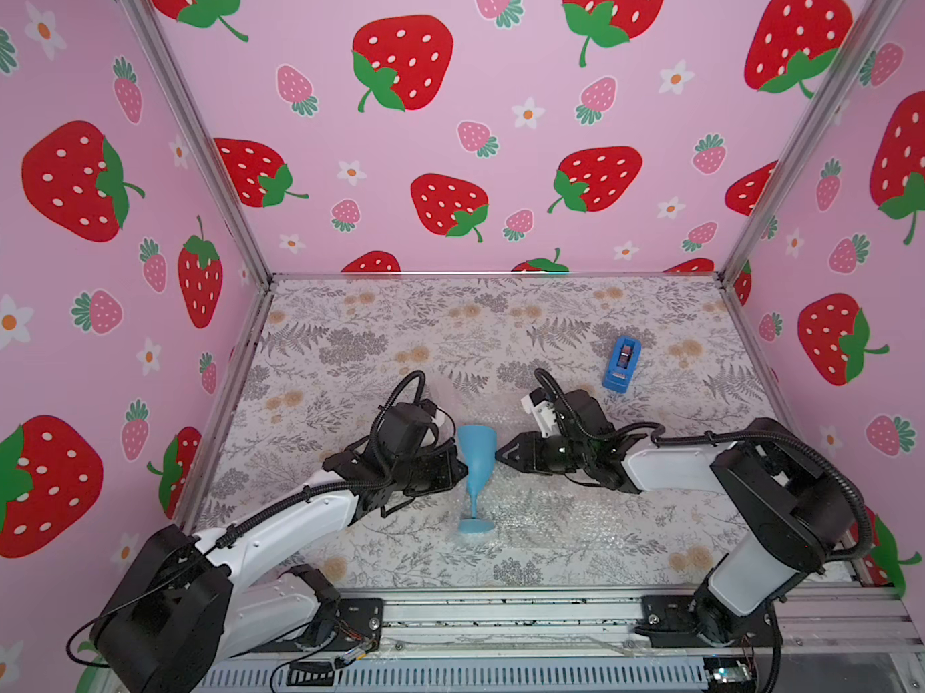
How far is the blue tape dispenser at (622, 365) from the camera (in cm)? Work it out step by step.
Edge pixels: (615, 392), (629, 338)
Actual size ≈ 12.0 cm
Size in pixels = √((629 − 615)² + (392 − 338)²) = 56 px
Focal length ≈ 490 px
Depth = focal length × actual size / size in pixels = 490 × 12.0 / 56 = 105.0 cm
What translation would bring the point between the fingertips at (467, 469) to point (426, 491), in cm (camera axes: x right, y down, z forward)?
-6.4, 1.3, -7.6
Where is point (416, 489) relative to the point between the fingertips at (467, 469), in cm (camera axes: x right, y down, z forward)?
-7.6, -0.1, -10.8
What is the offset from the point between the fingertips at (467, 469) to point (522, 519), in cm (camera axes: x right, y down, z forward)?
9.6, 9.3, 1.8
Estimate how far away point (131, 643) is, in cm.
41.8
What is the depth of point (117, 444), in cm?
77.1
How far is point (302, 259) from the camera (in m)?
1.233
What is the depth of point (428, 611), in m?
0.778
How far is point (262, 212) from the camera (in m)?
1.116
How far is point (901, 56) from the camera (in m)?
0.779
